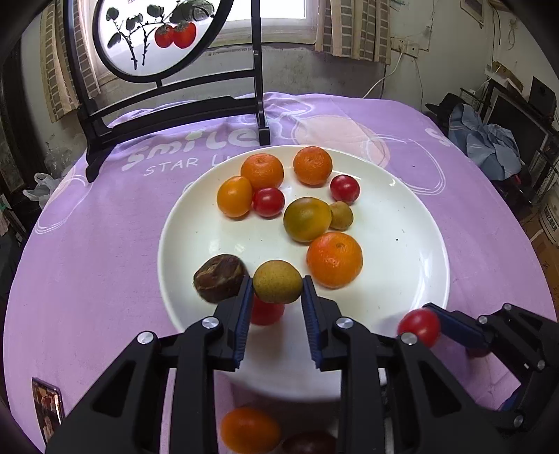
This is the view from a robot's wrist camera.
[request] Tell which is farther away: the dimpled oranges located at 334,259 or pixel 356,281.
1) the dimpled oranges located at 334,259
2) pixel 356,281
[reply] 2
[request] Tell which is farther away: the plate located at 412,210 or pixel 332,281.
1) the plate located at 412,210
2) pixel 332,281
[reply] 1
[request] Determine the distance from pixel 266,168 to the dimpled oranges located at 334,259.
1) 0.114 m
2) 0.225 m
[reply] 1
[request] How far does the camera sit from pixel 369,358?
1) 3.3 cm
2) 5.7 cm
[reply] 2
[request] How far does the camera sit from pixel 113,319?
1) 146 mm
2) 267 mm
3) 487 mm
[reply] 1
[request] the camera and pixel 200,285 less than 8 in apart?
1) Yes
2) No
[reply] 1
